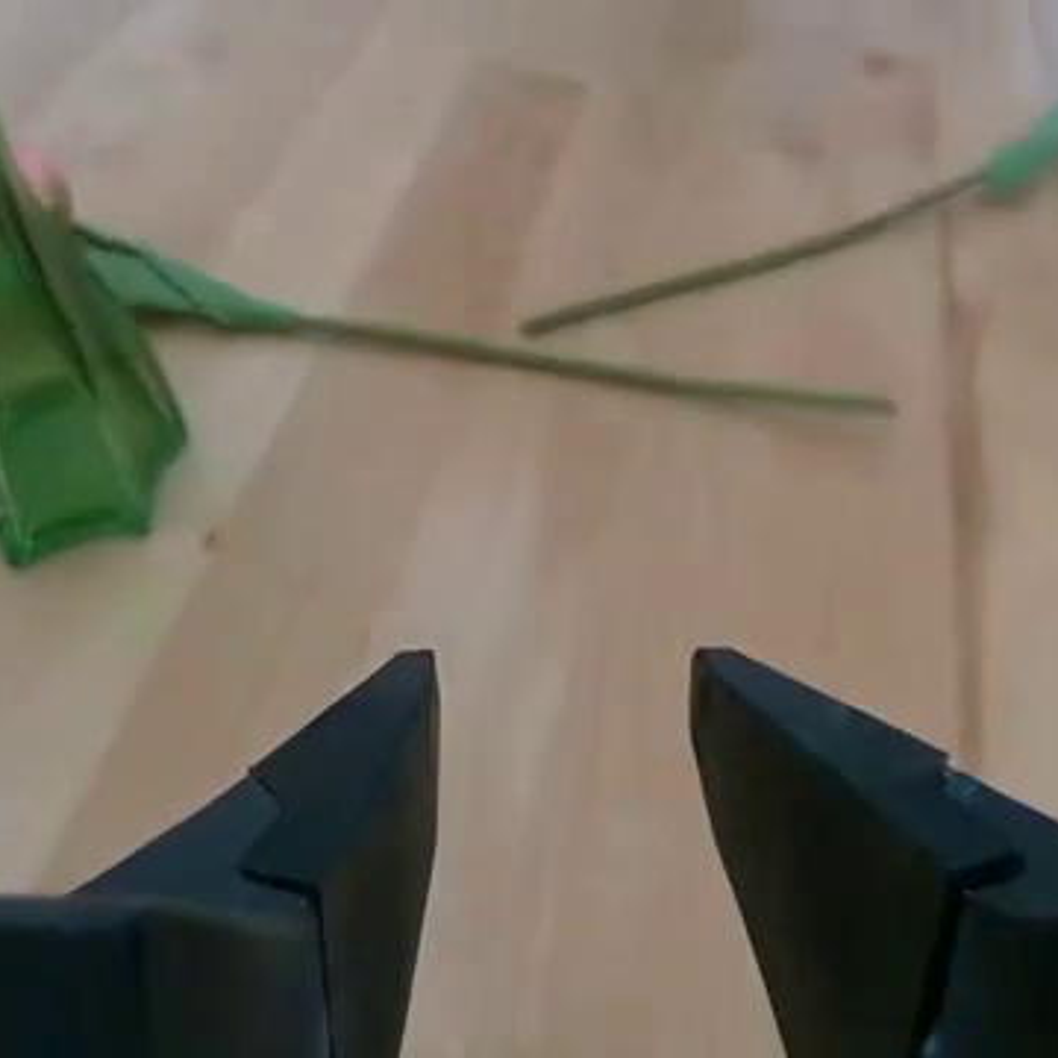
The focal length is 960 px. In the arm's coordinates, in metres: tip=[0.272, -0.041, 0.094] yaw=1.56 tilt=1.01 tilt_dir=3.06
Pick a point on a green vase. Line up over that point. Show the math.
Green vase: at (10, 386)
Where the gripper would land: (466, 947)
Offset right in the image ~ -0.105 m
Offset up in the image ~ 0.101 m
Image right, in the arm's axes = (cos(yaw), sin(yaw)) = (cos(1.56), sin(1.56)) = (0.011, 1.000)
Image up, in the arm's axes = (-sin(yaw), cos(yaw)) = (-1.000, 0.011)
Move = offset right * image right + offset up * image up = -0.105 * (0.011, 1.000) + 0.101 * (-1.000, 0.011) = (-0.102, -0.104) m
Target = tip + move = (0.272, -0.041) + (-0.102, -0.104) = (0.170, -0.145) m
Length of the move = sqrt((-0.102)**2 + (-0.104)**2) = 0.146 m
Lined up before the move (within 0.02 m)? 0.146 >= 0.02, so no
